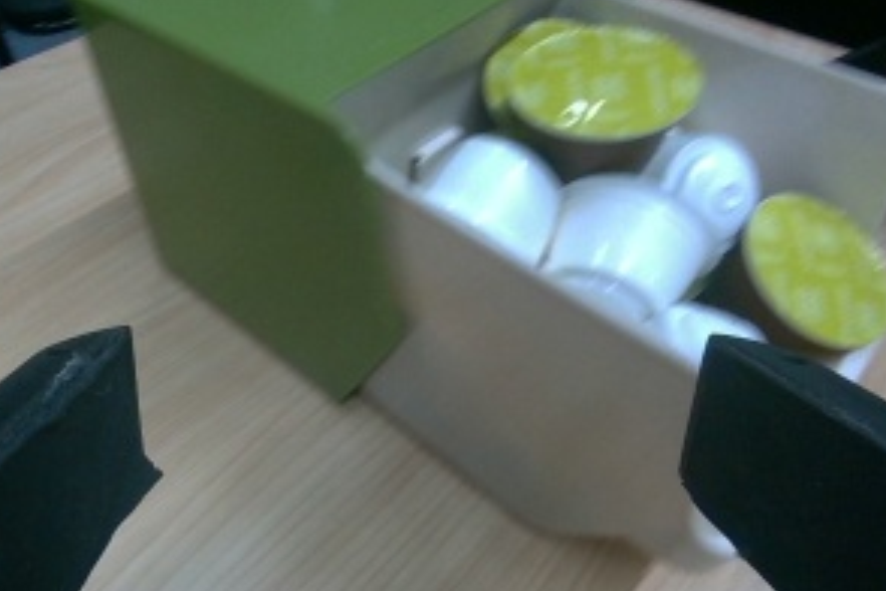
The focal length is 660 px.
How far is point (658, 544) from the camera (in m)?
0.181
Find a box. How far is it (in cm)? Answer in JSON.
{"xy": [284, 91], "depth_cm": 17.0}
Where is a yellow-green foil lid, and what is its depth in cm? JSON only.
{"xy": [815, 263], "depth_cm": 20.1}
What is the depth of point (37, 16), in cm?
91.2
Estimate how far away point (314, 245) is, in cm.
20.2
